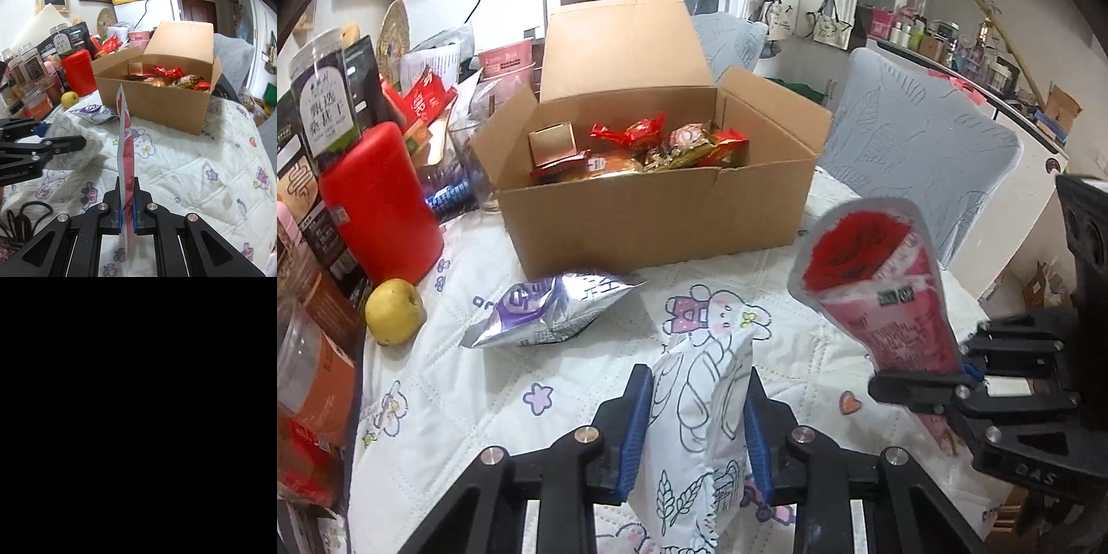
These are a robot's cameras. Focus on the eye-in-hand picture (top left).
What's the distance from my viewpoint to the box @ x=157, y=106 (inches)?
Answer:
8.8 inches.
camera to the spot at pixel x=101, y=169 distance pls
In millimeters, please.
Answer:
200 millimeters.
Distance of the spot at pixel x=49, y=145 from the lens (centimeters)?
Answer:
10.3 centimeters.
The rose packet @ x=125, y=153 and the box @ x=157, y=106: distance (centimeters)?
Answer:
16.1 centimeters.
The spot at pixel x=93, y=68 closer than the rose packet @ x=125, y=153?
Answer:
No.
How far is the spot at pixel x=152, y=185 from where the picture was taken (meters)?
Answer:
0.174 meters.
